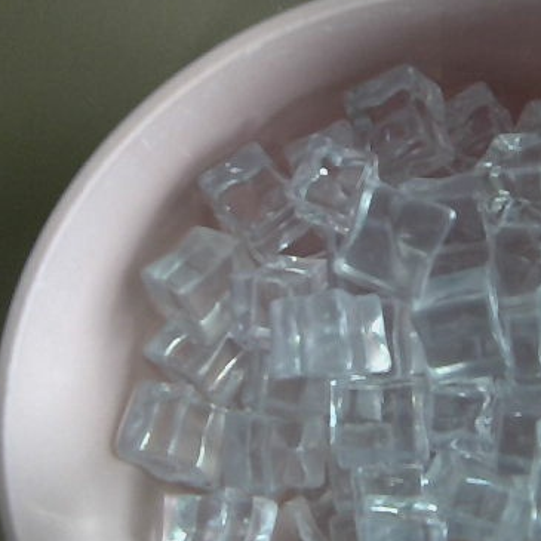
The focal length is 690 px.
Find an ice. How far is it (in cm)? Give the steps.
Position in the image: (326, 332)
Edge pixels: (271, 333), (383, 333)
Apparent span = 383 − 271 = 112 px
Real span ≈ 2.8 cm
Distance from the camera = focal length × real span / apparent span = 690 × 2.8 / 112 = 17.2 cm
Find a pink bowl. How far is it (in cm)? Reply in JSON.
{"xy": [537, 36], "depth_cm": 15.0}
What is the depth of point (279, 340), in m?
0.170
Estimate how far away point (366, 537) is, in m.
0.167
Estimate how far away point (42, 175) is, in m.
0.231
